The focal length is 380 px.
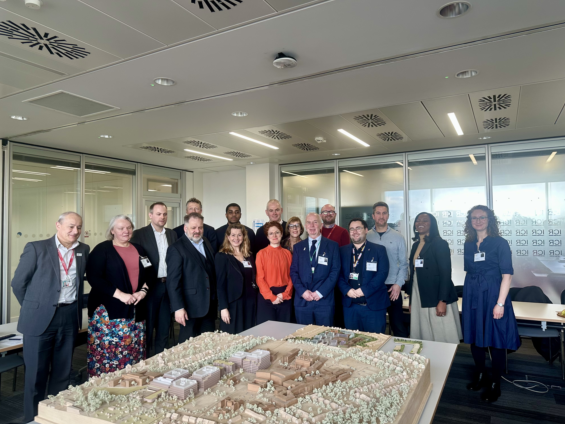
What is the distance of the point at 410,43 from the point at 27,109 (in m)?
4.22

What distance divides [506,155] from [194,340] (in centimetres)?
648

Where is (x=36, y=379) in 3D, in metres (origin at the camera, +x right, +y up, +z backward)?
(-1.87, -1.28, -2.87)

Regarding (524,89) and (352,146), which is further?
(352,146)

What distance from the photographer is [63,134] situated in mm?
5692

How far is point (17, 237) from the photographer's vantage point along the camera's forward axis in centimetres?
626

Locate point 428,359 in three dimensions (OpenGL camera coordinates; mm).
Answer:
(769, -776, -1984)

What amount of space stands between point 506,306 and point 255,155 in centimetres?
521

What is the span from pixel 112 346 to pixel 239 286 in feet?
3.96

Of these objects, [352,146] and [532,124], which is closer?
[532,124]

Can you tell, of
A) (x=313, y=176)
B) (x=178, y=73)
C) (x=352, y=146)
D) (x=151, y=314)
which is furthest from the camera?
(x=313, y=176)

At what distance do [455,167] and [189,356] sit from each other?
6.44 meters

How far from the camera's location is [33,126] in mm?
5239

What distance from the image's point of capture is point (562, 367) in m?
3.83

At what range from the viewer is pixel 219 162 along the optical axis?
8220 millimetres

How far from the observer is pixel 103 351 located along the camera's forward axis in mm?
3177

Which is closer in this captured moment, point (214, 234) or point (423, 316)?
point (423, 316)

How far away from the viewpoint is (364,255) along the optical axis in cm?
364

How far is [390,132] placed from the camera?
575cm

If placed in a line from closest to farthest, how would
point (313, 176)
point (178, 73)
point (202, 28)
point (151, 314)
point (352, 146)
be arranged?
point (202, 28), point (178, 73), point (151, 314), point (352, 146), point (313, 176)

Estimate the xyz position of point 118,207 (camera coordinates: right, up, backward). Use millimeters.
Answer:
(-3445, 95, -7901)

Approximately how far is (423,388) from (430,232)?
235 centimetres

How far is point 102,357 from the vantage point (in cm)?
317
